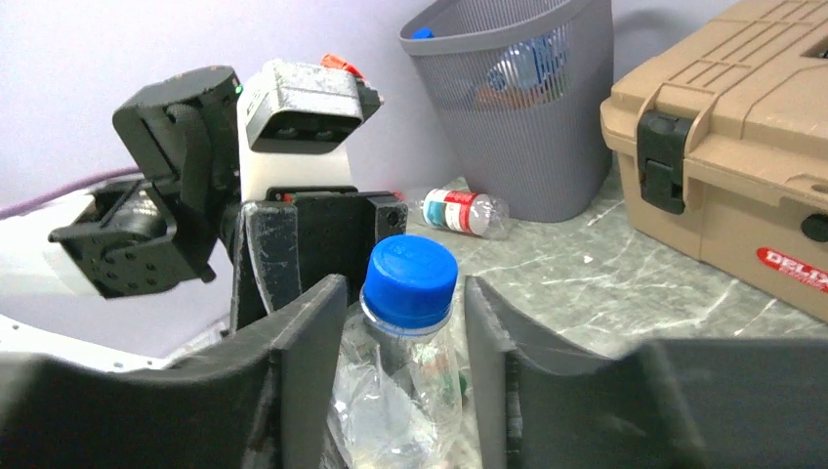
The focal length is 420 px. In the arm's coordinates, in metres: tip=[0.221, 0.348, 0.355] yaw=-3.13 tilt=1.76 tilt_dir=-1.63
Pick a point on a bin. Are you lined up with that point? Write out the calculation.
Bin: pixel (518, 114)
Where the gripper would land if lowered vertically: (405, 285)
Gap right in the image ≈ 0.079 m
Gap up in the image ≈ 0.387 m
Image right, in the arm's axes = (cos(yaw), sin(yaw)) = (cos(-3.13), sin(-3.13)) = (-1.000, -0.012)
Image up, in the arm's axes = (-sin(yaw), cos(yaw)) = (0.012, -1.000)
Move = gap right * image right + gap up * image up = 0.079 * (-1.000, -0.012) + 0.387 * (0.012, -1.000) = (-0.074, -0.388) m
Target = tip + move = (0.221, 0.348) + (-0.074, -0.388) = (0.147, -0.040) m
Length of the move = sqrt((-0.074)^2 + (-0.388)^2) = 0.395 m
Lined up (within 0.02 m)? 0.395 >= 0.02, so no
